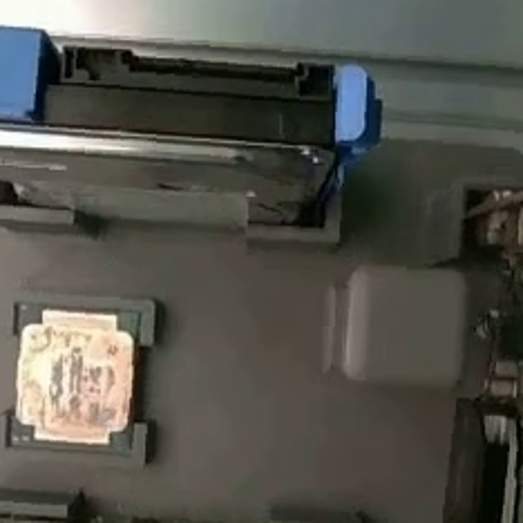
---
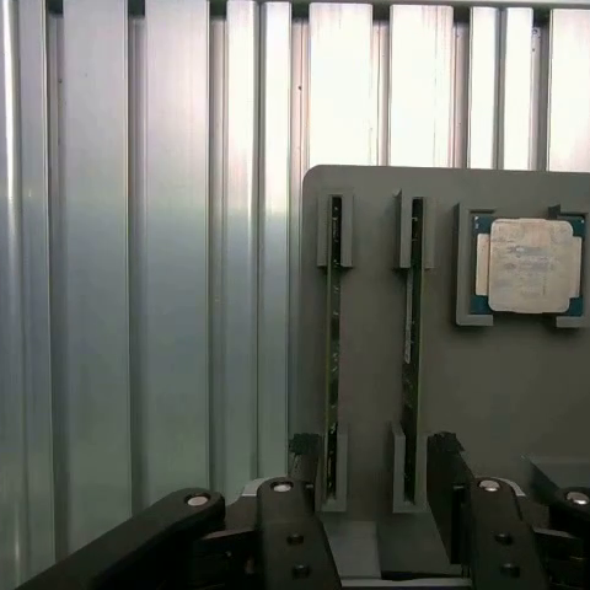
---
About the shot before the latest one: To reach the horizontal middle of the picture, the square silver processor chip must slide right.
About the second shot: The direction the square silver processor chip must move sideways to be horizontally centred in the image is left.
